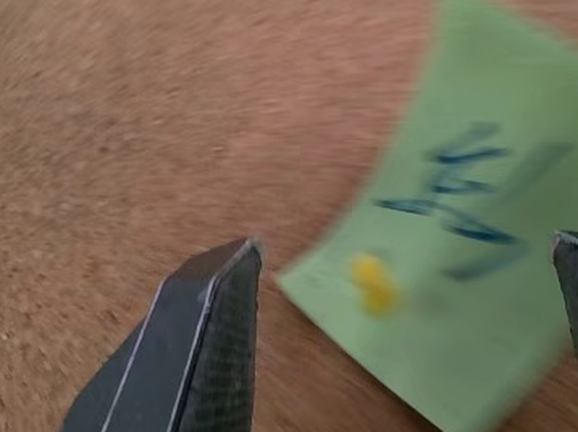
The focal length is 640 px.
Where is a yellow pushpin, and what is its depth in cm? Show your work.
Pixel: (370, 284)
Edges: (358, 254), (387, 312)
Span in pixels = sqrt((387 - 358)^2 + (312 - 254)^2) = 65 px
Physical span: about 1.4 cm
Depth = focal length * physical span / span in pixels = 640 * 1.4 / 65 = 13.8 cm
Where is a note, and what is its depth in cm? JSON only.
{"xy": [515, 260], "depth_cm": 12.9}
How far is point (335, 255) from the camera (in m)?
0.137
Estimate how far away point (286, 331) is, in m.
0.131
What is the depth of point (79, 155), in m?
0.163
